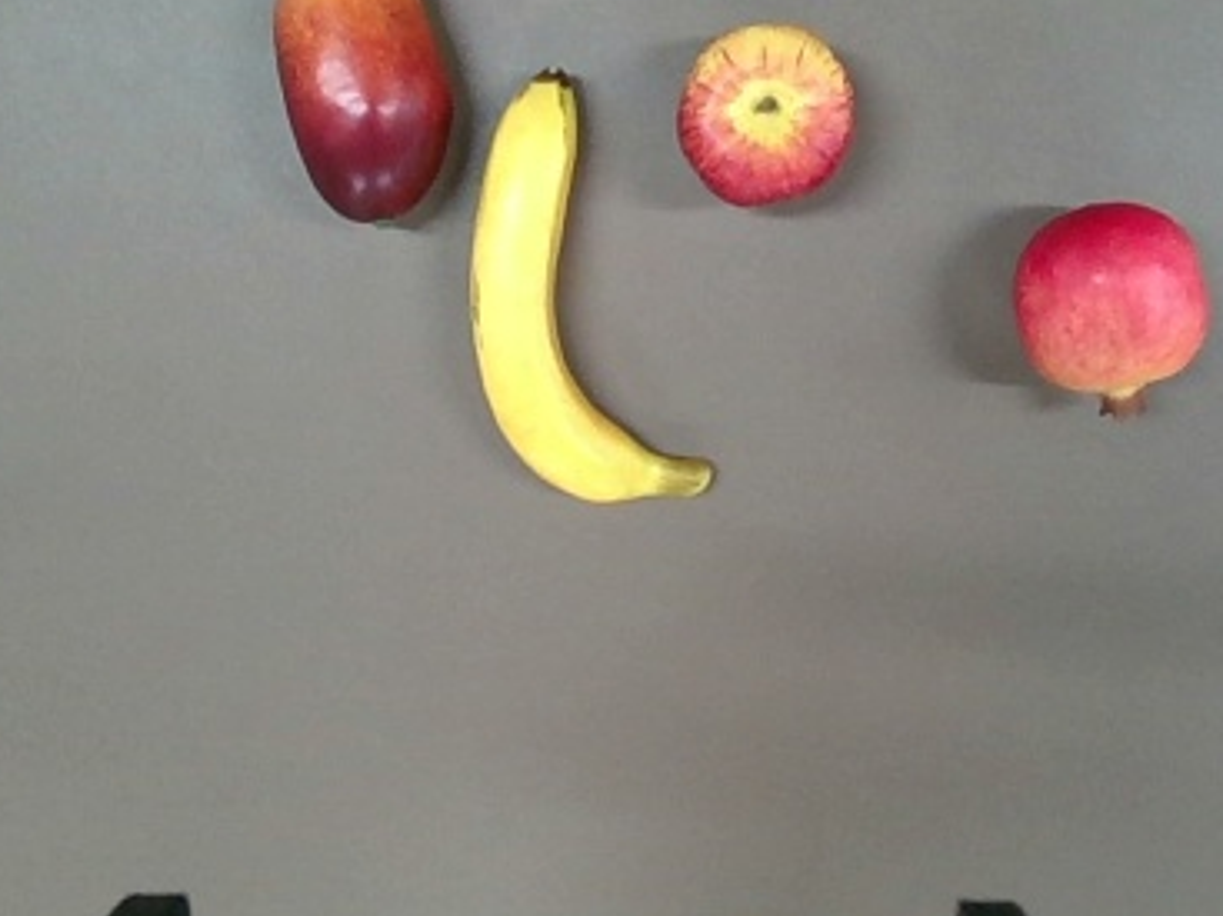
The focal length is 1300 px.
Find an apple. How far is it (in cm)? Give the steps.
Pixel: (764, 101)
Edge pixels: (766, 24), (766, 204)
Apparent span = 204 - 24 = 180 px
Actual span: about 6.8 cm
Distance from the camera = focal length * actual span / apparent span = 1300 * 6.8 / 180 = 49.1 cm
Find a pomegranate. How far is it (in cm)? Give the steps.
Pixel: (1114, 308)
Edge pixels: (1040, 370), (1181, 229)
Apparent span = sqrt((1181 - 1040)^2 + (370 - 229)^2) = 199 px
Actual span: about 7.5 cm
Distance from the camera = focal length * actual span / apparent span = 1300 * 7.5 / 199 = 49.0 cm
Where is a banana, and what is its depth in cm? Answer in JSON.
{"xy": [551, 418], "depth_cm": 55.6}
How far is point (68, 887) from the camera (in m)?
0.662
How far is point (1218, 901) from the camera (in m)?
0.627
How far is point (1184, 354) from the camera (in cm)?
50.9
